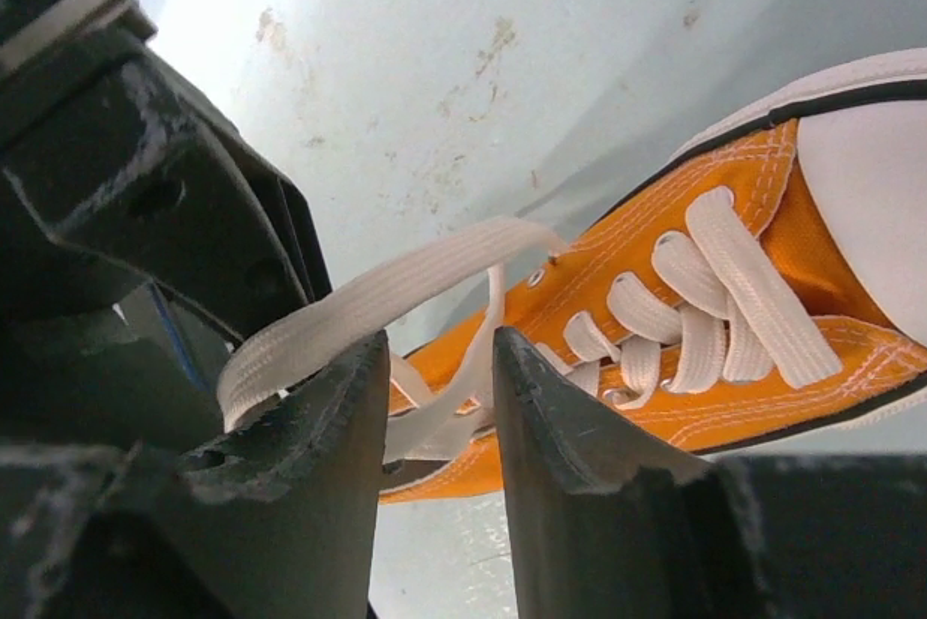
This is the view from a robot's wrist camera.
Question: If the image is read out row by row starting from the top, is the white toe cap at <926, 173> reached after the shoe?
[A] yes
[B] no
Answer: [B]

Question: Would the white toe cap at <926, 173> be in the half of this photo touching the neighbouring image if the neighbour went on the right?
[A] yes
[B] no
Answer: [A]

